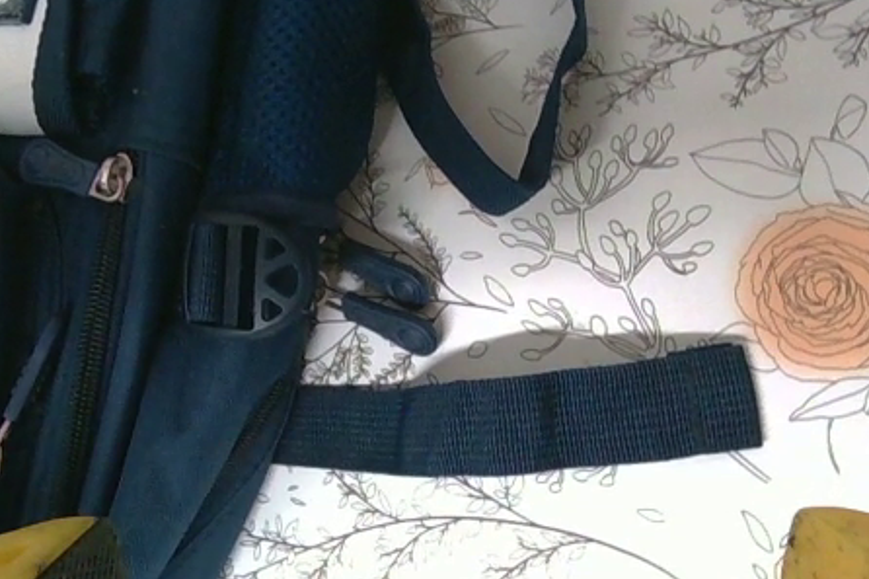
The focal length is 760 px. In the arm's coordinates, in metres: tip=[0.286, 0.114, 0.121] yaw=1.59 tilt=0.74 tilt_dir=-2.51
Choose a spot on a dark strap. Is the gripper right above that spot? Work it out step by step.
Dark strap: at (684, 404)
Spot straight below the gripper: (651, 457)
Offset right in the picture ≈ 0.008 m
Offset up in the picture ≈ 0.013 m
Picture right, in the arm's axes = (cos(yaw), sin(yaw)) = (cos(1.59), sin(1.59)) = (-0.019, 1.000)
Picture up, in the arm's axes = (-sin(yaw), cos(yaw)) = (-1.000, -0.019)
Move = offset right · picture right + offset up · picture up = 0.008 · (-0.019, 1.000) + 0.013 · (-1.000, -0.019) = (-0.013, 0.008) m
Goal = tip + move = (0.286, 0.114) + (-0.013, 0.008) = (0.273, 0.122) m
Length of the move = √((-0.013)² + 0.008²) = 0.015 m
Lined up (within 0.02 m)? 0.015 < 0.02, so yes
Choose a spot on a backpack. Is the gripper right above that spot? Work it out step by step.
Backpack: at (117, 14)
Spot straight below the gripper: (651, 457)
Offset right in the picture ≈ -0.124 m
Offset up in the picture ≈ 0.119 m
Picture right, in the arm's axes = (cos(yaw), sin(yaw)) = (cos(1.59), sin(1.59)) = (-0.019, 1.000)
Picture up, in the arm's axes = (-sin(yaw), cos(yaw)) = (-1.000, -0.019)
Move = offset right · picture right + offset up · picture up = -0.124 · (-0.019, 1.000) + 0.119 · (-1.000, -0.019) = (-0.117, -0.126) m
Goal = tip + move = (0.286, 0.114) + (-0.117, -0.126) = (0.169, -0.012) m
Length of the move = √((-0.117)² + (-0.126)²) = 0.172 m
Lined up (within 0.02 m)? 0.172 ≥ 0.02, so no
